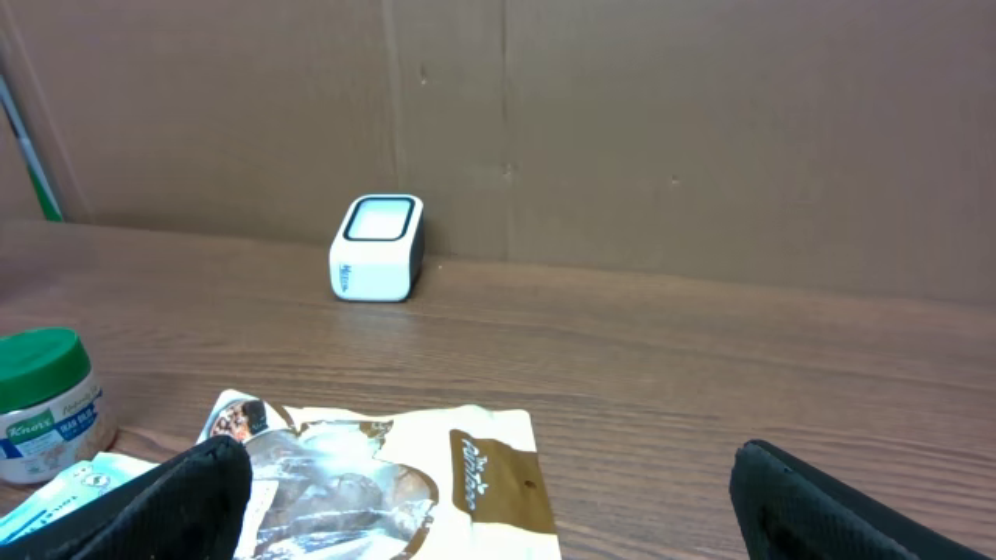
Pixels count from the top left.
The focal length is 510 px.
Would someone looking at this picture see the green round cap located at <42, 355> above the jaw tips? Yes.
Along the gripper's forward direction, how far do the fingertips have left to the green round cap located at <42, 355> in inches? 7.8 inches.
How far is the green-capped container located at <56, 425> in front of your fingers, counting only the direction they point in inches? It's 7.1 inches.
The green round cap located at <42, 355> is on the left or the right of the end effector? For the green round cap located at <42, 355>, it's left.
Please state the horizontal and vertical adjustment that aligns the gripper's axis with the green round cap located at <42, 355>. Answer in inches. The in-plane displacement from the gripper axis to the green round cap located at <42, 355> amounts to 11.4 inches left and 4.2 inches down.
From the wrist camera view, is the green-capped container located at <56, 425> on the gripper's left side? Yes
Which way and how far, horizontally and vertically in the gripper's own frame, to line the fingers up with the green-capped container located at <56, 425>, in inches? In gripper coordinates, pointing the fingers straight at the green-capped container located at <56, 425> calls for a shift of 11.1 inches left and 5.9 inches down.
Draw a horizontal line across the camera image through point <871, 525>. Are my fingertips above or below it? In the camera image, the fingertips are above point <871, 525>.
